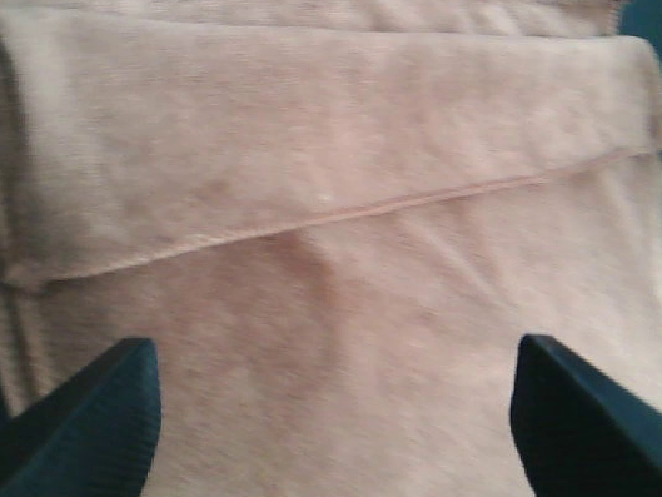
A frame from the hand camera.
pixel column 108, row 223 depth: 17.1 cm
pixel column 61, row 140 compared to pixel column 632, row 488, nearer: Pixel column 632, row 488
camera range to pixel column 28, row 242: 15.8 cm
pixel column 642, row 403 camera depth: 9.2 cm
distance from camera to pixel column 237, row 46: 20.7 cm
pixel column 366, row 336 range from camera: 21.1 cm
